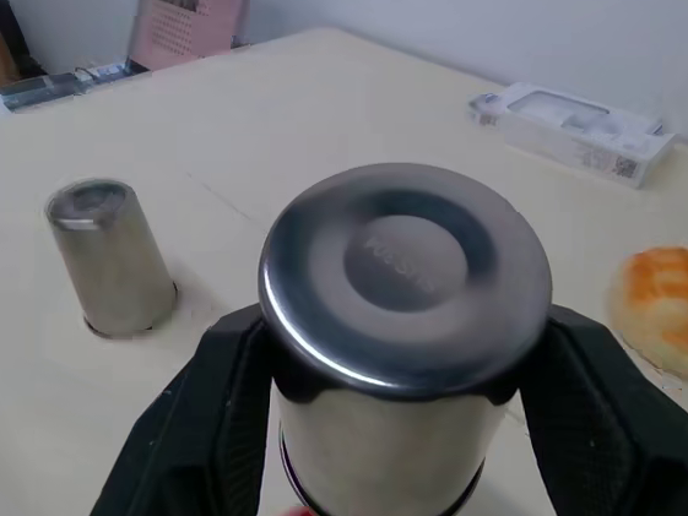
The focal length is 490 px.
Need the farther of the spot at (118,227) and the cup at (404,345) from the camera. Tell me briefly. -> The spot at (118,227), I'd say.
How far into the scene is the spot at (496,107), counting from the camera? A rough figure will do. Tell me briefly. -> 55 cm or so.
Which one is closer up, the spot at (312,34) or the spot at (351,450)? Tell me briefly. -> The spot at (351,450), I think.
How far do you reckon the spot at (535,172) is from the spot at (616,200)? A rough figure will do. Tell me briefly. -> Around 8 cm.
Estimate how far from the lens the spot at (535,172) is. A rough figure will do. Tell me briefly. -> 48 cm from the camera.
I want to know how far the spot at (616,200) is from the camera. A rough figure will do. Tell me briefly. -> Somewhere near 44 cm.
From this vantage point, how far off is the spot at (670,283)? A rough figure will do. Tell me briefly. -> About 29 cm.
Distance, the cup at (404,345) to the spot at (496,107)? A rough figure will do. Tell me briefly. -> Approximately 54 cm.
